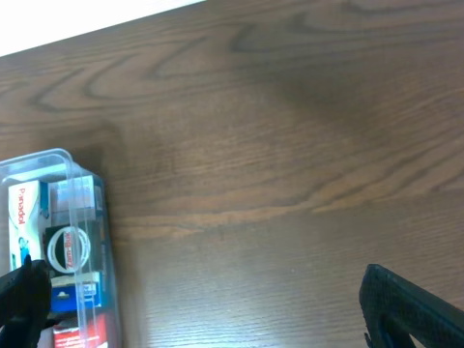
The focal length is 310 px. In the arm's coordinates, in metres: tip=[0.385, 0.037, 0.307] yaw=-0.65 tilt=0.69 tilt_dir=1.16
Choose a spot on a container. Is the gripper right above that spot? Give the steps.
Container: at (84, 294)
Spot straight below the gripper: (253, 259)
Error right in the picture: about -0.209 m
Error up in the picture: about -0.044 m
Picture right, in the arm's axes = (cos(yaw), sin(yaw)) = (cos(-0.65), sin(-0.65)) = (0.796, -0.605)
Picture up, in the arm's axes = (-sin(yaw), cos(yaw)) = (0.605, 0.796)
Move = error right * picture right + error up * picture up = -0.209 * (0.796, -0.605) + (-0.044) * (0.605, 0.796) = (-0.193, 0.091) m
Target = tip + move = (0.385, 0.037) + (-0.193, 0.091) = (0.192, 0.128) m
Length of the move = sqrt((-0.193)^2 + 0.091^2) = 0.213 m
Lined up (within 0.02 m)? 0.213 >= 0.02, so no
